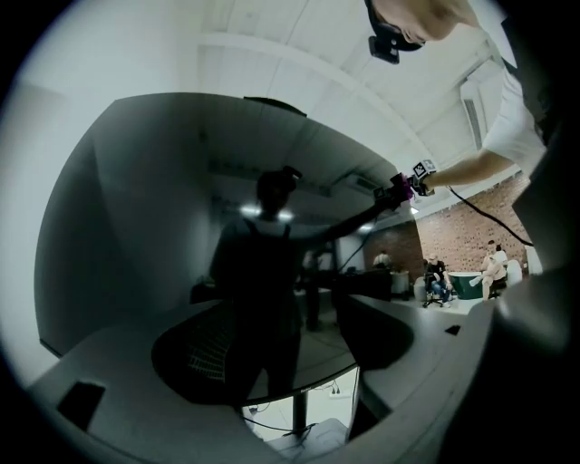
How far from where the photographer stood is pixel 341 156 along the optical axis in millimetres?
1984

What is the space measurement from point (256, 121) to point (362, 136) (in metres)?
1.439

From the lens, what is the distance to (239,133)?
153.4cm

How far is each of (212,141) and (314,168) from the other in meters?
1.692

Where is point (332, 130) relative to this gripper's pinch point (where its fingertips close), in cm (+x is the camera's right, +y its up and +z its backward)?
(55.9, 137.8, -141.8)

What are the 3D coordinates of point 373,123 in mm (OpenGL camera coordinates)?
(1098, 1385, -1339)

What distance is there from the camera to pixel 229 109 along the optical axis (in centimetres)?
117.7

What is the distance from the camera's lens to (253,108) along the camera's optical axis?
3.982ft

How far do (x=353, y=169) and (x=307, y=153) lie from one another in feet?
3.205

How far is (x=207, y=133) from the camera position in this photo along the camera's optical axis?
144.0 centimetres

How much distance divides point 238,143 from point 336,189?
2.202 m

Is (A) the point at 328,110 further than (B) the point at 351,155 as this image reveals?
No

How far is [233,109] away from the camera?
3.890ft

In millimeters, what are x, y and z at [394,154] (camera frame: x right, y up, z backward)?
(1774, 1275, -1791)

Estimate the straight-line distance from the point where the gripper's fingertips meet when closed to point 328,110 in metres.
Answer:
1.898

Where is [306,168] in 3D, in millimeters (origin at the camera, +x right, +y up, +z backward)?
(312, 1100, -2287)

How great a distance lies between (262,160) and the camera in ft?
6.777

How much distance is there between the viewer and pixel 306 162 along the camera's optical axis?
214.5 cm

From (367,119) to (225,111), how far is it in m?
1.718

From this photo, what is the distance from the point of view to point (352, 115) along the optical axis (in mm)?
1285

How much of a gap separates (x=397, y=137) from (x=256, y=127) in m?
1.984
